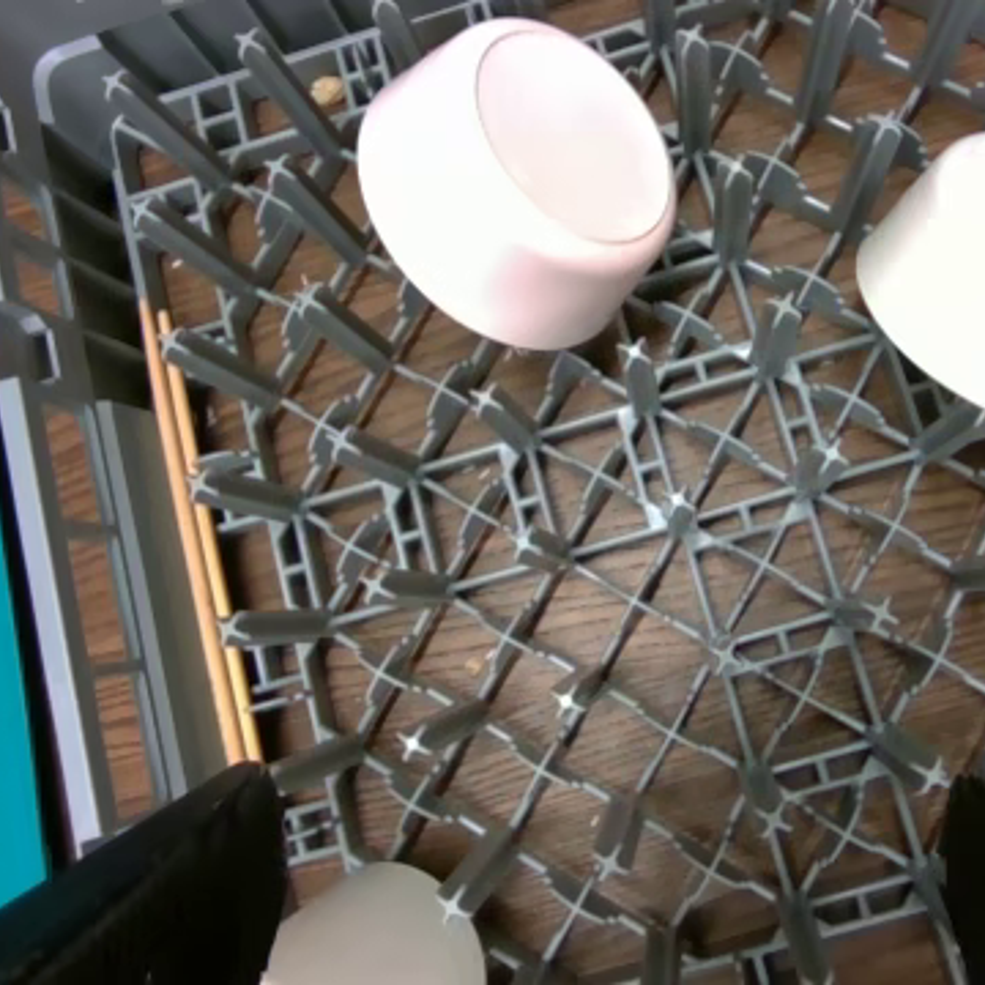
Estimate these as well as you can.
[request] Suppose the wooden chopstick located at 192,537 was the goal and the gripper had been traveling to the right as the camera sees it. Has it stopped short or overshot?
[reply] overshot
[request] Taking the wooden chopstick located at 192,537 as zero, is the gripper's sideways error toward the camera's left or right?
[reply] right
